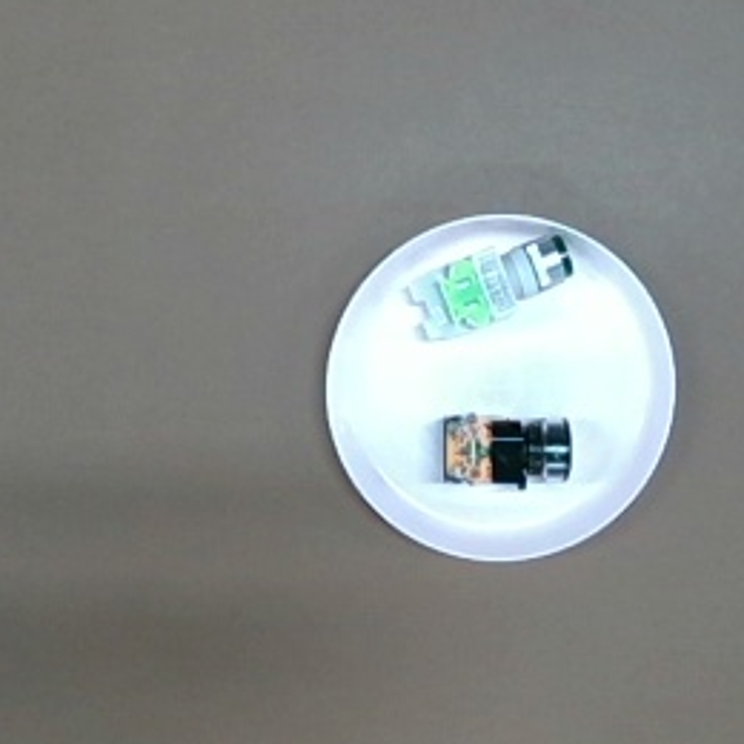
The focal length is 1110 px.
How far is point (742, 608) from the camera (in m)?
0.608
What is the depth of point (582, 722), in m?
0.616
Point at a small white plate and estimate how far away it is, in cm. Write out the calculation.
Pixel: (582, 353)
Opposite edges: (327, 387), (673, 387)
Apparent span = 673 − 327 = 346 px
True span ≈ 18.4 cm
Distance from the camera = focal length × true span / apparent span = 1110 × 18.4 / 346 = 59.0 cm
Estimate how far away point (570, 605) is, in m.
0.611
